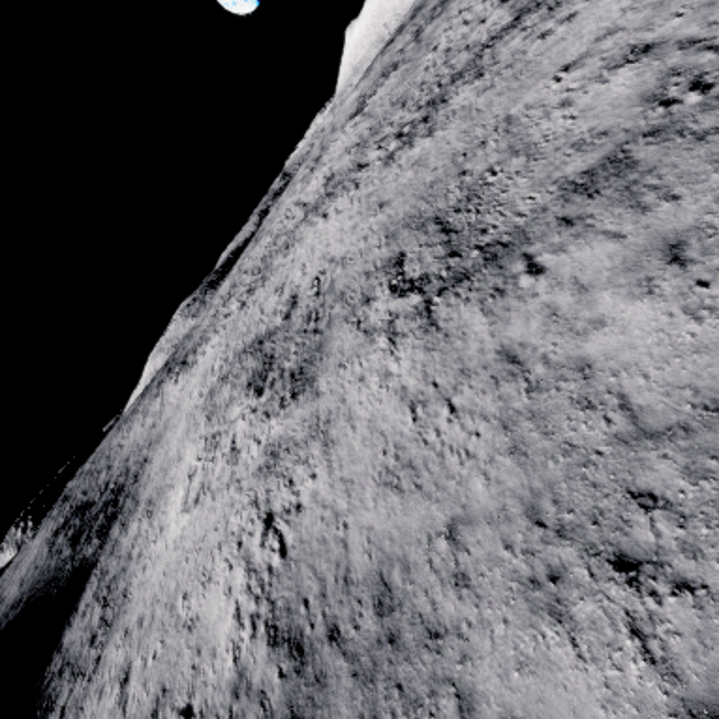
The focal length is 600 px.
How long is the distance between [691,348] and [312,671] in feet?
35.4

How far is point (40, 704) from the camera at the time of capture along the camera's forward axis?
3510 cm

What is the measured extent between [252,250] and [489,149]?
194 ft

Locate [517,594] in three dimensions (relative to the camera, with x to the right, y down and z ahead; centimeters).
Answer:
(277, 402, 1044)

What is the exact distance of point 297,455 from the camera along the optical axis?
21.8m

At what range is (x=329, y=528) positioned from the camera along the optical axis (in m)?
17.0

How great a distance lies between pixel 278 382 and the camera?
2914cm

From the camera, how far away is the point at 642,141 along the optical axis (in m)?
13.9

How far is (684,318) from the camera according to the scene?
10.3 m

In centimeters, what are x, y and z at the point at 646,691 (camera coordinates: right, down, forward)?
(382, 436, 788)

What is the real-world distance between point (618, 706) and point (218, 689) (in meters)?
12.7

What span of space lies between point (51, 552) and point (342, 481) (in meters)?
59.9

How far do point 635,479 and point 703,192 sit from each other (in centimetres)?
617

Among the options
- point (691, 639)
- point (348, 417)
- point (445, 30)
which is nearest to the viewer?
point (691, 639)

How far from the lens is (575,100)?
17946 millimetres

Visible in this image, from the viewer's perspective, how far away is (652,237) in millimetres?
12000

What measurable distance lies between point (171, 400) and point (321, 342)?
138 feet

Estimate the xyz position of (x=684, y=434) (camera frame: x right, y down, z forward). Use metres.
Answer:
(5.20, 1.18, 9.20)

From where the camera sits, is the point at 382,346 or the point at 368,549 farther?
the point at 382,346

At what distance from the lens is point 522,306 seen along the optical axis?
14.7 m

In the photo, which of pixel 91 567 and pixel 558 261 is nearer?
pixel 558 261

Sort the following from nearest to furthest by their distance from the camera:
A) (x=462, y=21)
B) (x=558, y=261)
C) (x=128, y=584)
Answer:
(x=558, y=261)
(x=128, y=584)
(x=462, y=21)

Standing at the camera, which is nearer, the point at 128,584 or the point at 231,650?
the point at 231,650
